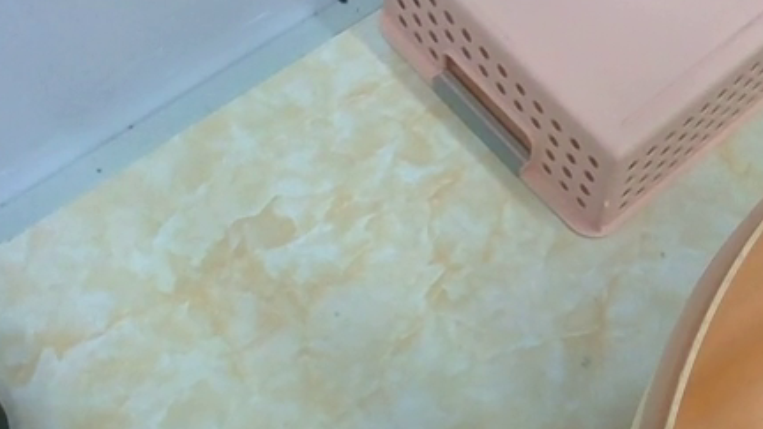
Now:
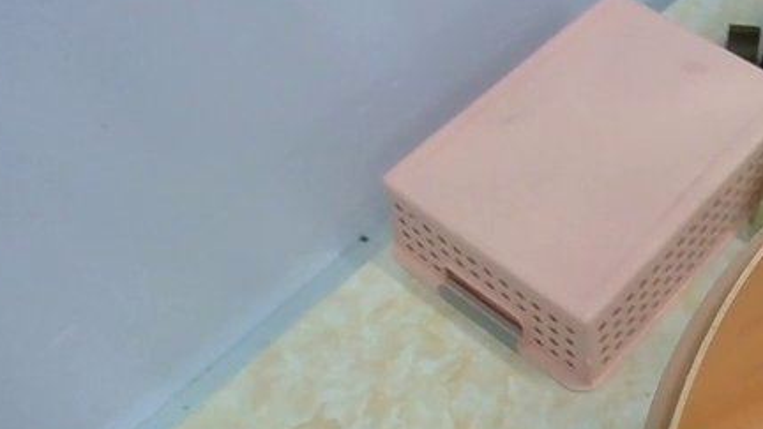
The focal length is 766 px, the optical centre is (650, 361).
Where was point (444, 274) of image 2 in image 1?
[442, 63]
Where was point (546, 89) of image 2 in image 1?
out of view
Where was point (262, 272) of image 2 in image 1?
[210, 15]
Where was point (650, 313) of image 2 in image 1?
[682, 159]
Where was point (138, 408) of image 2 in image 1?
[35, 161]
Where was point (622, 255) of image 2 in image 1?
[672, 81]
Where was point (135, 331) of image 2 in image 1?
[32, 57]
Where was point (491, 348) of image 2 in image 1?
[488, 166]
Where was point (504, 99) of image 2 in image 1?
out of view
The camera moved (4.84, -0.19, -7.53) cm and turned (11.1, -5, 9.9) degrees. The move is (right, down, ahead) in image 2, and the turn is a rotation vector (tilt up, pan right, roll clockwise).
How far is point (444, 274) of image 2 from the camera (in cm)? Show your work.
Match in image 1: (442, 63)
Lens distortion: small
Without the rotation = (442, 63) rotated by (-11.1, 5, -9.9) degrees = (488, 259)
Shift in x = 488 - 444 = 44 px
Pixels from centre = 488 - 650 = -162 px
Depth = (focal length * move right - pixels from centre * move ahead) / shift = (766 * 4.84 - (-162) * (-7.53)) / 44 = (3707.44 - 1219.86) / 44 = 2487.58 / 44 = 56.5 cm
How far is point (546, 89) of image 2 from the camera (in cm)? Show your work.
Match in image 1: out of view, so can't triangulate
Estimated depth ≈ 58.1 cm
